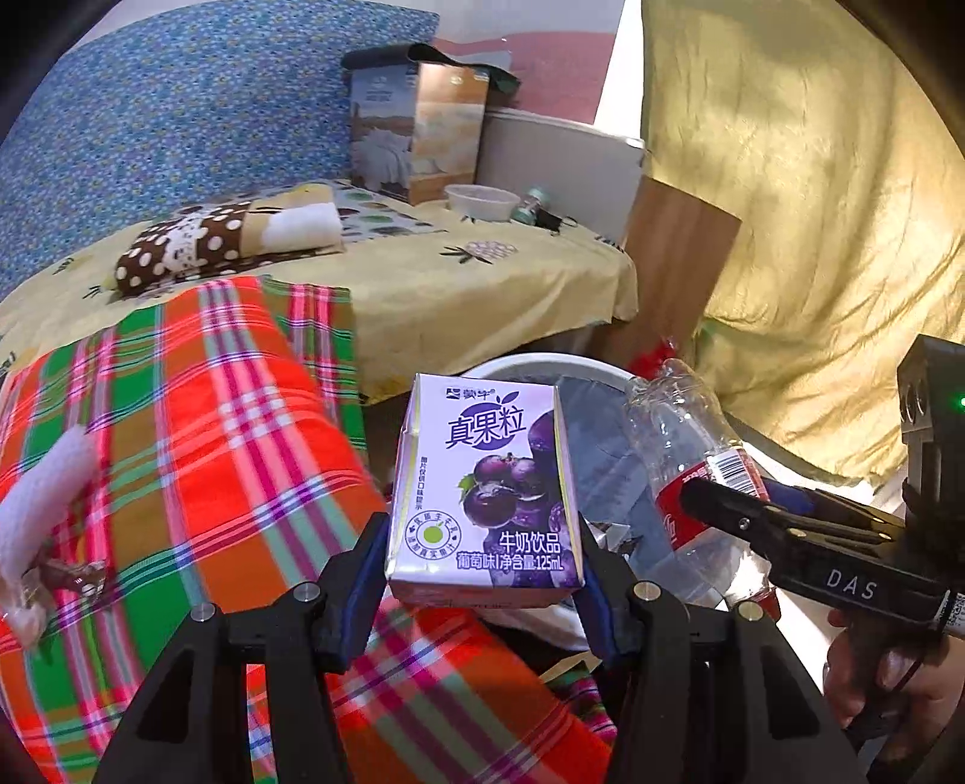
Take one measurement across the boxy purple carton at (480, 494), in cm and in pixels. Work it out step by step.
Real span ~ 5.0 cm
Edge pixels: (395, 487), (575, 502)
Span in pixels = sqrt((575 - 395)**2 + (502 - 487)**2) = 181 px
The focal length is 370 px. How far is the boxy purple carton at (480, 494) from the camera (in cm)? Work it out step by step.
Distance from the camera = focal length * real span / span in pixels = 370 * 5.0 / 181 = 10.2 cm
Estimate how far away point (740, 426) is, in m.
0.907
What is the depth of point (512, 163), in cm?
103.9
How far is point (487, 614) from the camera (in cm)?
16.0
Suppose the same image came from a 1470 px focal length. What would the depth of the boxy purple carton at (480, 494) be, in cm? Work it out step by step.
Distance from the camera = focal length * real span / span in pixels = 1470 * 5.0 / 181 = 40.6 cm
